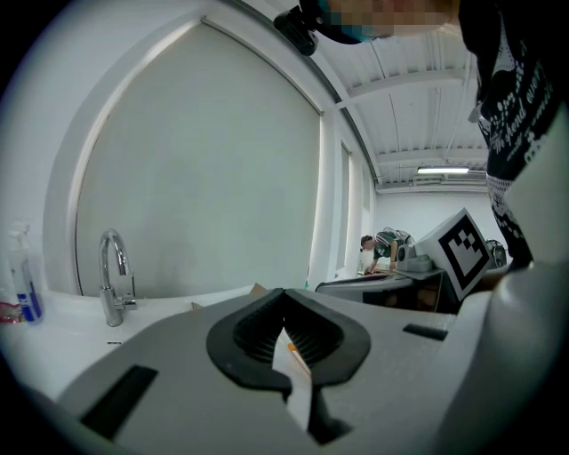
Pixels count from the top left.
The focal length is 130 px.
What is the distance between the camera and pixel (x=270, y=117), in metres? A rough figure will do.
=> 0.82 metres.
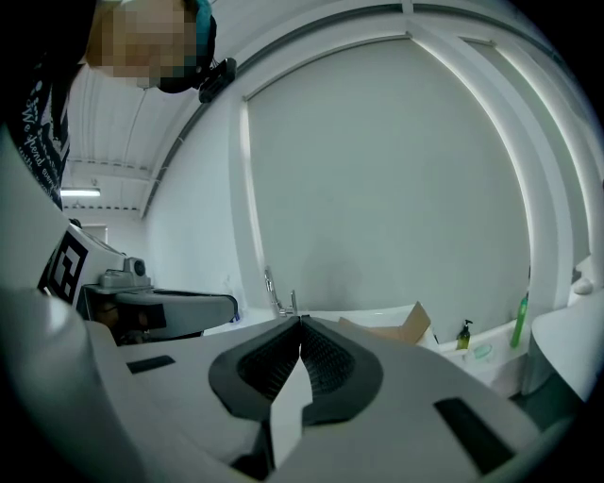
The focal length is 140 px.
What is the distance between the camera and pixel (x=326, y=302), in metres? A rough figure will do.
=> 0.71 metres.
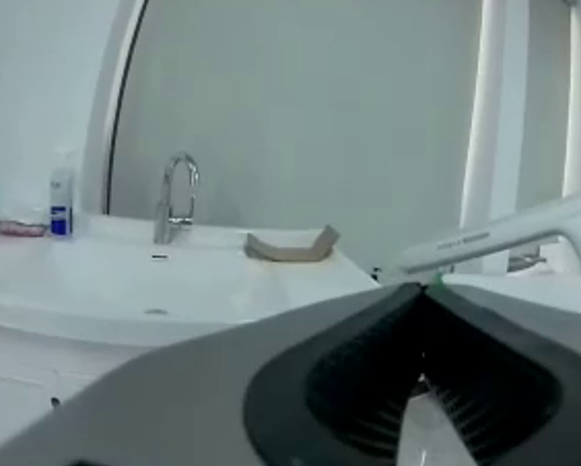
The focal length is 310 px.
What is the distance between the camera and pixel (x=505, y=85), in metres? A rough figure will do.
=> 1.14 metres.
